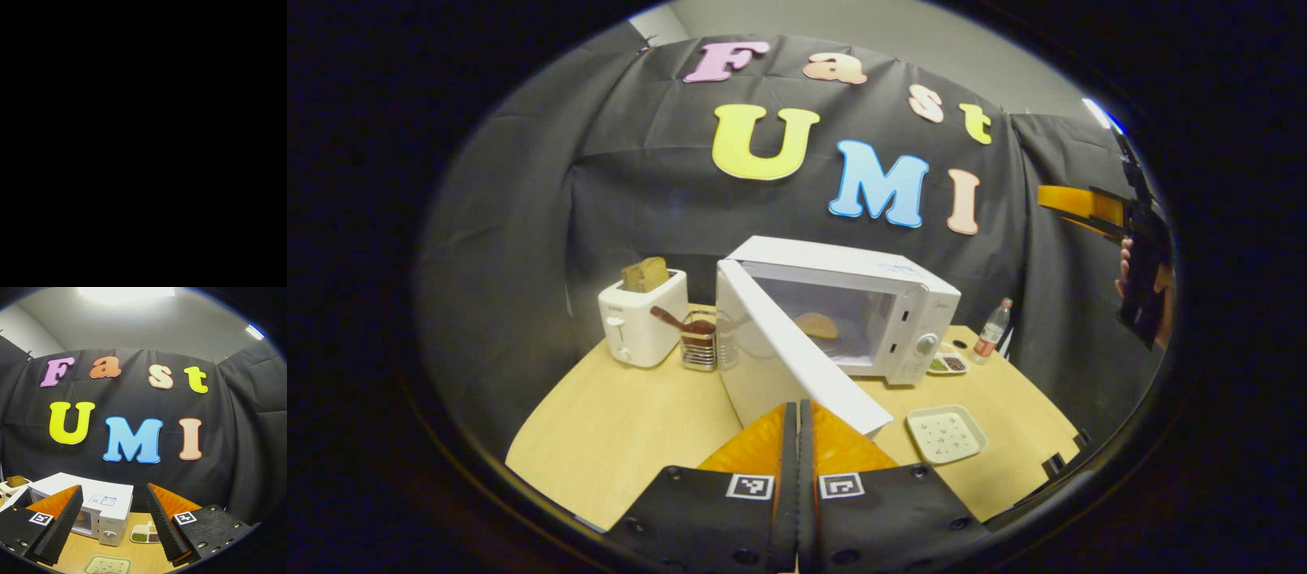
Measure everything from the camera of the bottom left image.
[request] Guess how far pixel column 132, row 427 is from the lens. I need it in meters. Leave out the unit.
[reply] 0.767
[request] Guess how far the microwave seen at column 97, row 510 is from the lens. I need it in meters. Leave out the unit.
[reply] 0.303
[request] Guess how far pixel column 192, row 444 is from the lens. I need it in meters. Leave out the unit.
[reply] 0.778
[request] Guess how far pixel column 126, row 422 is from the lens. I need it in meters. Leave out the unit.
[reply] 0.767
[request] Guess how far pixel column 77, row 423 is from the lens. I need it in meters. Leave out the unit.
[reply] 0.724
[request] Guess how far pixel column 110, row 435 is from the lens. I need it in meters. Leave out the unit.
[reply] 0.747
